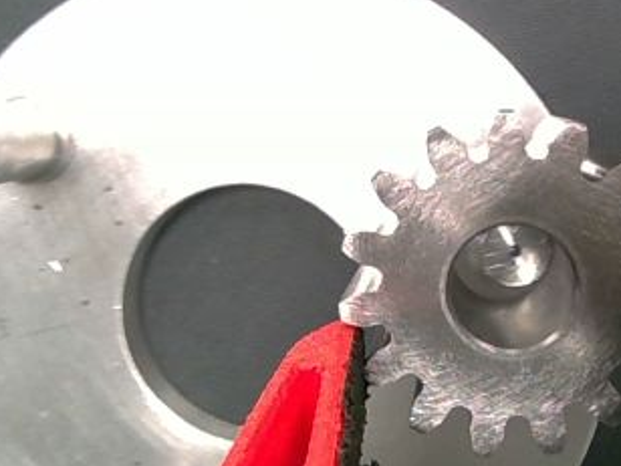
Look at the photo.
Need depth of the point at 315,81 from the camera. Give it in millimetres. No need to be exact. 143
Which is closer: the point at 77,81, the point at 539,341? point at 539,341
How far does the point at 494,436 lie from the point of view of this shot in millimetres? No need to be exact. 90
Taking 80 millimeters as the threshold, is the point at 527,49 beyond it from the camera? yes
